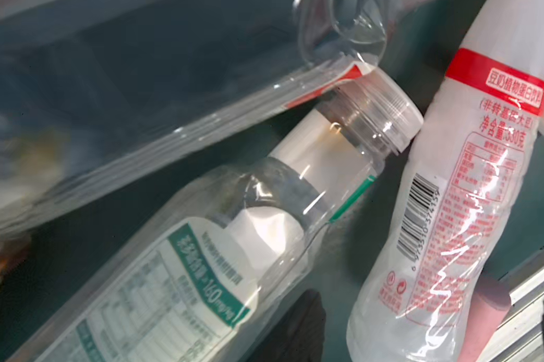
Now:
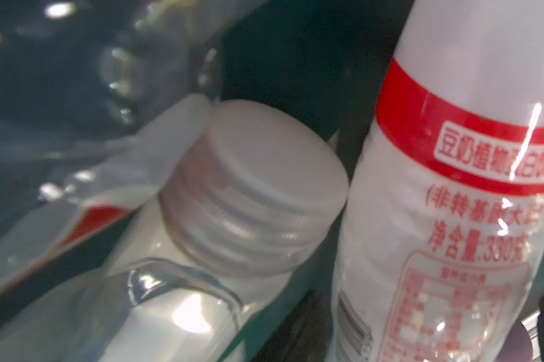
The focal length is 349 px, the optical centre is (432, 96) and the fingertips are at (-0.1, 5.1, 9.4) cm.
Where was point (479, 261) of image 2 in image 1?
[503, 140]
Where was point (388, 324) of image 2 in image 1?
[452, 176]
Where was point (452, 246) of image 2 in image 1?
[491, 129]
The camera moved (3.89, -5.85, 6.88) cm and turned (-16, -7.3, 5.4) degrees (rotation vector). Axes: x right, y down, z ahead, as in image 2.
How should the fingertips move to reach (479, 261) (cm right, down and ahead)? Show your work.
Same point in image 1: (503, 140)
Lens distortion: small
Without the rotation = (503, 140) rotated by (16, 7.3, -5.4) degrees = (551, 32)
Disparity in y = 32 − 261 = -229 px
Pixels from centre = 32 − 96 = -64 px
Depth = (focal length × move down − pixels from centre × move ahead) ÷ disparity = (349 × (-5.85) − (-64) × 6.88) ÷ (-229) = (-2041.65 − (-440.32)) ÷ (-229) = -1601.33 ÷ (-229) = 7.0 cm
Right of the camera ≈ 0.9 cm
Down from the camera ≈ 3.1 cm
From the fingertips = (right, down, depth) − fingertips = (0.9, 3.1, 7.0) − (-0.1, 5.1, 9.4) = (1.0, -2.0, -2.4) cm
If I closed now, would that point be between the fingertips? no
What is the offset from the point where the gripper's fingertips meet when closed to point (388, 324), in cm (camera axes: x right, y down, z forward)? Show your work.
Same point in image 1: (452, 176)
Lens distortion: small
Without the rotation = (452, 176) rotated by (16, 7.3, -5.4) degrees = (499, 73)
Disparity in y = 73 − 324 = -251 px
Pixels from centre = 73 − 96 = -23 px
Depth = (focal length × move down − pixels from centre × move ahead) ÷ disparity = (349 × (-5.85) − (-23) × 6.88) ÷ (-251) = (-2041.65 − (-158.24)) ÷ (-251) = -1883.41 ÷ (-251) = 7.5 cm
Right of the camera ≈ -0.9 cm
Down from the camera ≈ 4.5 cm
From the fingertips = (right, down, depth) − fingertips = (-0.9, 4.5, 7.5) − (-0.1, 5.1, 9.4) = (-0.8, -0.6, -1.9) cm
If I closed now, would that point be between the fingertips? maybe
